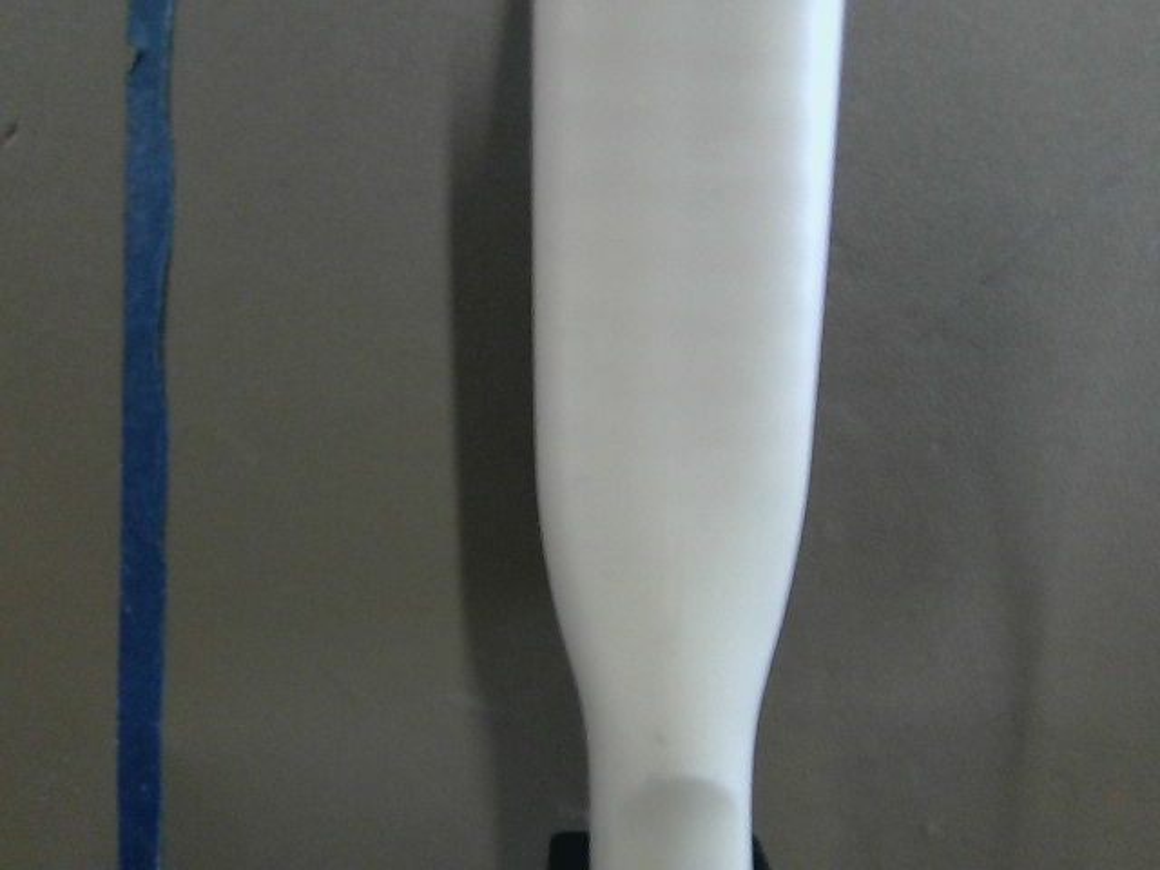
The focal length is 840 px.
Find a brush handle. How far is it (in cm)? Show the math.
Location: (682, 116)
Endpoints: (537, 435), (811, 435)
Apparent size = 811 − 537 = 274 px
True size ≈ 4.3 cm
Depth = focal length × true size ÷ apparent size = 840 × 4.3 ÷ 274 = 13.2 cm
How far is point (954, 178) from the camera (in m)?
0.167
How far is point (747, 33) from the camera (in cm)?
12.3
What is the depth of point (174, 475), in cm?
17.5
